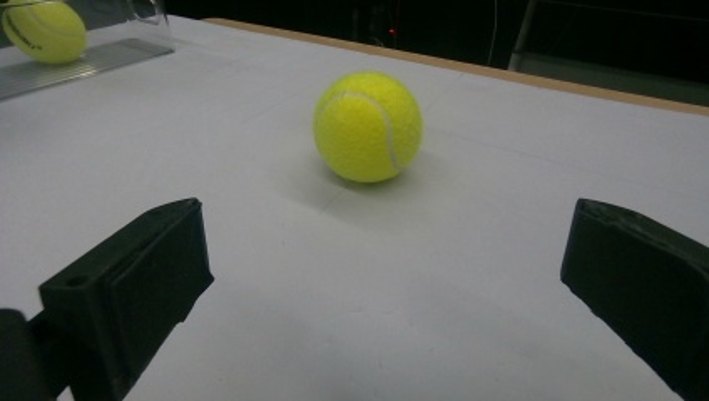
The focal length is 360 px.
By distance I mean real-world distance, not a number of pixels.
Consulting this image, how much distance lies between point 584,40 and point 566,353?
1.52 metres

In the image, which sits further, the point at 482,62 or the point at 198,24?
the point at 482,62

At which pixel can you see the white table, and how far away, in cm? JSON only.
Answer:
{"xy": [467, 276], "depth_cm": 17.8}

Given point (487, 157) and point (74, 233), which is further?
point (487, 157)

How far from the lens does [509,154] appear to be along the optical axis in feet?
0.88

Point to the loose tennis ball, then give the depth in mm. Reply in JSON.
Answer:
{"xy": [368, 126], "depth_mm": 195}

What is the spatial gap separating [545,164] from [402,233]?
134 millimetres

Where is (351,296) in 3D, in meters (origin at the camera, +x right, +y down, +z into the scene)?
(0.000, 0.044, 0.167)

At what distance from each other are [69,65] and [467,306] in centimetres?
44.7

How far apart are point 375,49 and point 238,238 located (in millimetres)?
379

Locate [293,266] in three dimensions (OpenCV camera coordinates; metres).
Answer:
(-0.030, 0.032, 0.181)

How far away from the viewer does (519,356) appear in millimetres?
146

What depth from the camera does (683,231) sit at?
209 mm

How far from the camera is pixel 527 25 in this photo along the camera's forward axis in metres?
1.38

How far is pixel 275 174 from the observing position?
0.24m

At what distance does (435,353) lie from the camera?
146mm

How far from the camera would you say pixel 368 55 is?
17.47 inches

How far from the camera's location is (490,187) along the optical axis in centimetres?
23.6

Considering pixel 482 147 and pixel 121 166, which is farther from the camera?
pixel 482 147
